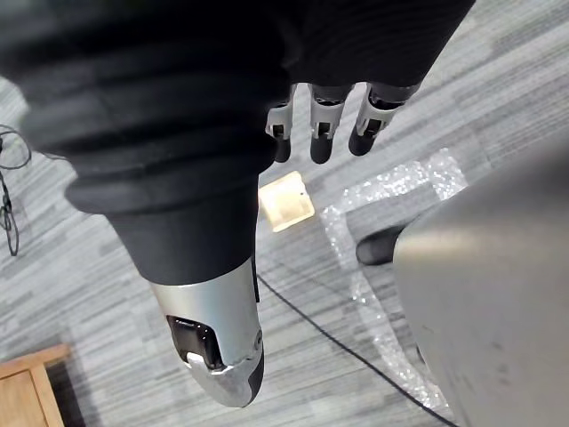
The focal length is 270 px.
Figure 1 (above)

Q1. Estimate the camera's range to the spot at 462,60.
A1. 0.556 m.

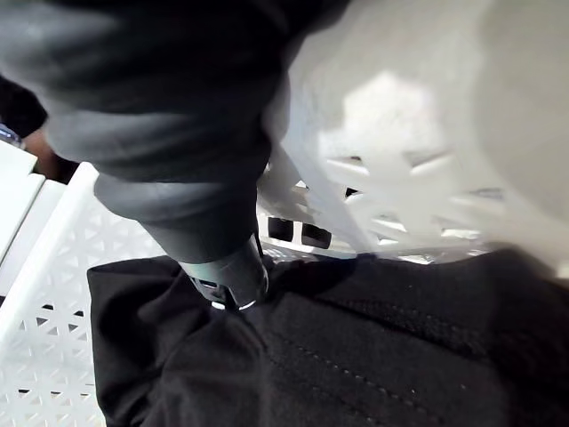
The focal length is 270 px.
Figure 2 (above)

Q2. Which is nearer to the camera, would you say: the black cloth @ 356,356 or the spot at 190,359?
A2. Looks like the black cloth @ 356,356.

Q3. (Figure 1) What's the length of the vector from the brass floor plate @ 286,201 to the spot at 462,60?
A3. Around 0.471 m.

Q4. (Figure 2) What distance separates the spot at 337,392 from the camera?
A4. About 0.079 m from the camera.

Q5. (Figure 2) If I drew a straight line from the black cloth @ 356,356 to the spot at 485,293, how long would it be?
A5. Roughly 0.046 m.

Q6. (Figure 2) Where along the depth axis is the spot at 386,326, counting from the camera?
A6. I'd say 0.087 m.

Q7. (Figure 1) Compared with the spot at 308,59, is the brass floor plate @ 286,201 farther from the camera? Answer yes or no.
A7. yes

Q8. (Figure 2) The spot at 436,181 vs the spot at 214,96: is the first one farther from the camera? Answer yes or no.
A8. yes

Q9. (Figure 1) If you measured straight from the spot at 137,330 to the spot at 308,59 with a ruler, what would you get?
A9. Best guess: 0.915 m.

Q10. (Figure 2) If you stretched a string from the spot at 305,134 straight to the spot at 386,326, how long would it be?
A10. About 0.066 m.

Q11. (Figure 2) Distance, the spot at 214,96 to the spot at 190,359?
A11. Roughly 0.118 m in a straight line.

